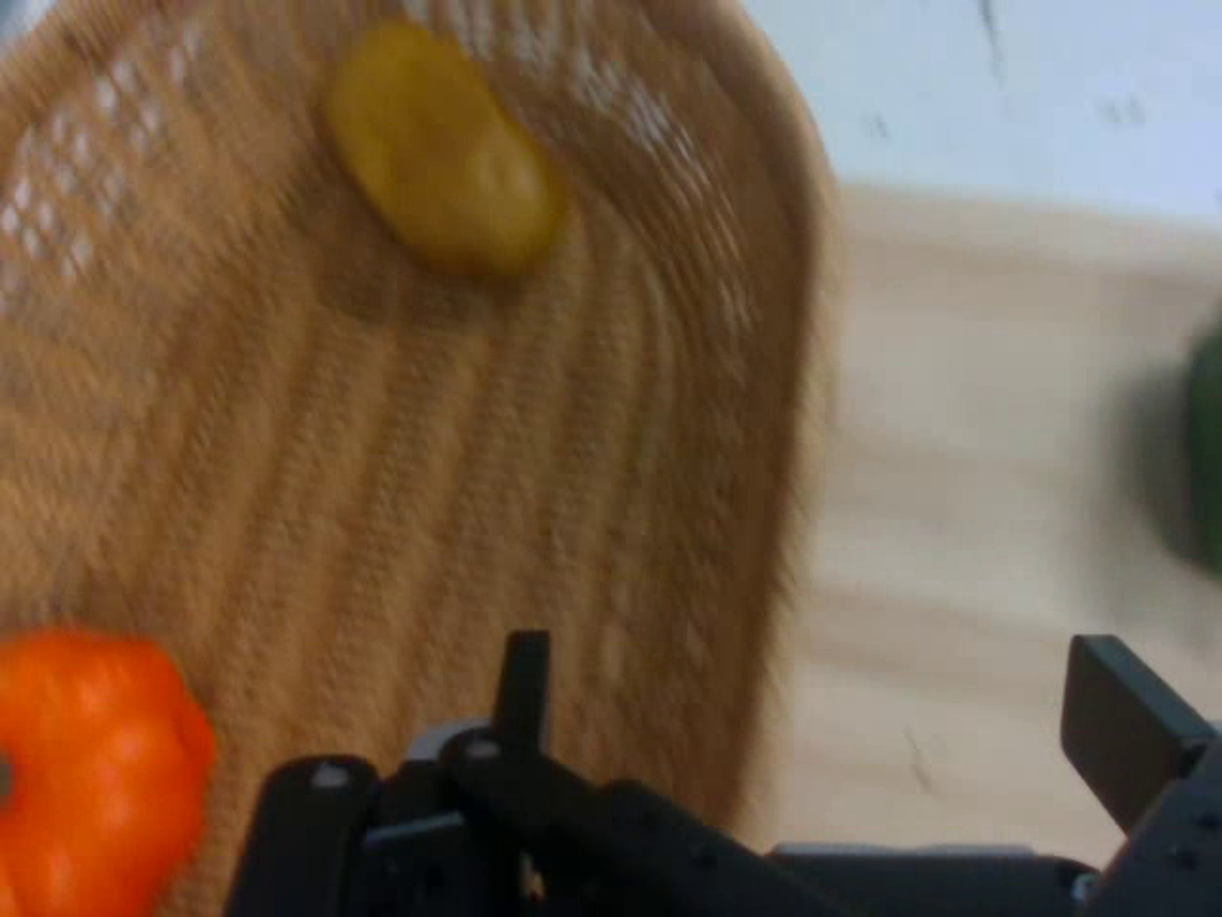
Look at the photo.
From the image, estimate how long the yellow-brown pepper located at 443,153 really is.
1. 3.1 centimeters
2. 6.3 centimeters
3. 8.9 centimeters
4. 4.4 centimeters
3
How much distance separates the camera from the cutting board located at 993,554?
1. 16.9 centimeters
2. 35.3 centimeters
2
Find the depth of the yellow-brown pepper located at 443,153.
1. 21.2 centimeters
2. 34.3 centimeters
2
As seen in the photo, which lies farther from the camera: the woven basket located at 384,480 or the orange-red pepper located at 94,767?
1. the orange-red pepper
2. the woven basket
2
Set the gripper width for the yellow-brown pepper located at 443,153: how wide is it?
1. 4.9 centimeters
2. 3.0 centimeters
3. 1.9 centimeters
1
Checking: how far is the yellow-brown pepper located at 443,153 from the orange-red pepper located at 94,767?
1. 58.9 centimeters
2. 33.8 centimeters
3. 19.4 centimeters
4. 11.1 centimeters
3
